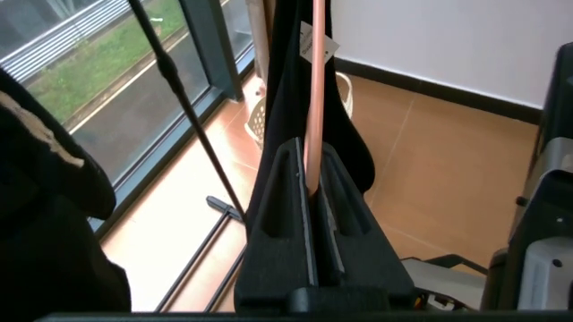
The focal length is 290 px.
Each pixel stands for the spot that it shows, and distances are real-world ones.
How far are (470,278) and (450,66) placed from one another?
97.9cm

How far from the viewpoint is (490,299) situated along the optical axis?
33.1cm

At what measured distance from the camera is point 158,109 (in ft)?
4.531

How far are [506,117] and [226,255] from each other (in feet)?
4.644

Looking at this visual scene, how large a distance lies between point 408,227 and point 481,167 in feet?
1.430

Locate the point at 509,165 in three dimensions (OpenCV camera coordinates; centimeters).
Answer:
(96.0, 2.0, 121.9)

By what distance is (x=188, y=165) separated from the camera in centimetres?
141.0

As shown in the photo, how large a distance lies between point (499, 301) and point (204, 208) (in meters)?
1.124

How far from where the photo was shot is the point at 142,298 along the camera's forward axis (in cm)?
108.1

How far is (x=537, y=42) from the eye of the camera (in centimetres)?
110.3

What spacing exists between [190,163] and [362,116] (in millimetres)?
890

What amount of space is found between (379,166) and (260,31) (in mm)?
838

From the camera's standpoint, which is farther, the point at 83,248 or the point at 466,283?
the point at 466,283

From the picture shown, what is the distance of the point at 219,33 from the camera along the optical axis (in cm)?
130.9

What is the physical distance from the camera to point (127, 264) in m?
1.165

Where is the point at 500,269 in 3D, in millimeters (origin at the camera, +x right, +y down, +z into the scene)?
(254, 129, 337)

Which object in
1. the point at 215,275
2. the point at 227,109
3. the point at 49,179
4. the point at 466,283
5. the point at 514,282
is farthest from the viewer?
the point at 227,109

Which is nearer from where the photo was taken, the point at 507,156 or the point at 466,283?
the point at 466,283

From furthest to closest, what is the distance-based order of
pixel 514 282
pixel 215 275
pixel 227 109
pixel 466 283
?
pixel 227 109
pixel 215 275
pixel 466 283
pixel 514 282

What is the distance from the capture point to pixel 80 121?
1.109 metres

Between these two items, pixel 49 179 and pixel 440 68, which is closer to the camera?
pixel 49 179

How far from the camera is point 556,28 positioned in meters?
1.048

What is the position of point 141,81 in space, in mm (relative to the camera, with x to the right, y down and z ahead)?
(-611, -340, 1251)
